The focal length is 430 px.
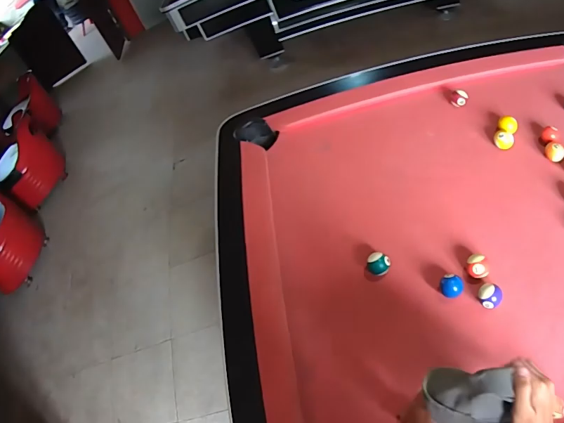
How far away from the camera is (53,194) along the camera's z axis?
290.3 centimetres

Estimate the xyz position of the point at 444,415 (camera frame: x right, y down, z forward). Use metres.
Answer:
(0.190, 0.245, 0.451)

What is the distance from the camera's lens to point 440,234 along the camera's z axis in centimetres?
84.2

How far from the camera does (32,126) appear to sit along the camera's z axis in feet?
10.149

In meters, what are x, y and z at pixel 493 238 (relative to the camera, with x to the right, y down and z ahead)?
(0.418, 0.045, 0.785)

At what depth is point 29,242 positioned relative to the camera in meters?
2.556

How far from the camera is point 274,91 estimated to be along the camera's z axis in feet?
8.943

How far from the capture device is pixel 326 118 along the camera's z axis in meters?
1.131

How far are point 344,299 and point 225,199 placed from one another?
1.346 feet

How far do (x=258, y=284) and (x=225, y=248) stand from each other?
0.137 metres

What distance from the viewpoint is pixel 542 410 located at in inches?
16.00

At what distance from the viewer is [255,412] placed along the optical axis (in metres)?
0.722

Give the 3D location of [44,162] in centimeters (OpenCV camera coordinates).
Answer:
(-185.7, -44.5, 297.9)

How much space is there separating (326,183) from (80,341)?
1.683m

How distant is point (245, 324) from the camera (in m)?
0.838
